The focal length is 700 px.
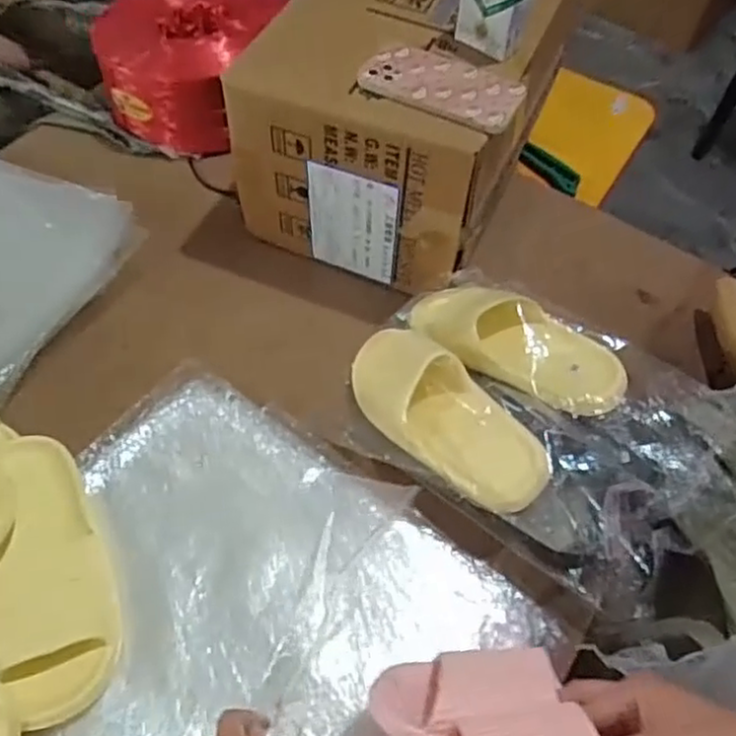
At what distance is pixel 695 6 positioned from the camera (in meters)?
1.93

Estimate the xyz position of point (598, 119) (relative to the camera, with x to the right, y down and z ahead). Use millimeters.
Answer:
(351, -378, 1075)

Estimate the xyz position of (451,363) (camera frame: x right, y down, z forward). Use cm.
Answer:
(8.1, -0.4, 68.2)

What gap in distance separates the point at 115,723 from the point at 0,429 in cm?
31.4

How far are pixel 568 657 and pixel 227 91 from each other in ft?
2.12

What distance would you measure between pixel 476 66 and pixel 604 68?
5.596 ft

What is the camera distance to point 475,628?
0.63 meters

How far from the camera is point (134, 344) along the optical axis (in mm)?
795

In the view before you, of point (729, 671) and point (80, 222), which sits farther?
point (80, 222)

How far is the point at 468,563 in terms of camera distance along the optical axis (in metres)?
0.66

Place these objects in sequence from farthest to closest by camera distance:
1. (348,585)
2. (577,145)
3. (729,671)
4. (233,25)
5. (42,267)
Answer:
(577,145), (233,25), (42,267), (348,585), (729,671)

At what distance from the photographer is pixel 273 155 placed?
29.95 inches

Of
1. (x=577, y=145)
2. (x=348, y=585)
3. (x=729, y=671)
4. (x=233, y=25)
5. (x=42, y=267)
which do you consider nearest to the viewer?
(x=729, y=671)

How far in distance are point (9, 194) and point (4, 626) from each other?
0.53 m

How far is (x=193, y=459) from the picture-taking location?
701 mm

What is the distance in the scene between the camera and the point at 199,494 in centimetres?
68.7

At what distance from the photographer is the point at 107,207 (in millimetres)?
826

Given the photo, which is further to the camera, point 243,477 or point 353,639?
point 243,477

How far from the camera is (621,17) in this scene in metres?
2.12

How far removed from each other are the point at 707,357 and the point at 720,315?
0.06 meters

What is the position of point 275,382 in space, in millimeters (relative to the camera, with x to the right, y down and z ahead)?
(-106, 16, 813)

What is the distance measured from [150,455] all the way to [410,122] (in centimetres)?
41.6

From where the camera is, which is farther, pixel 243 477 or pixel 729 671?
pixel 243 477
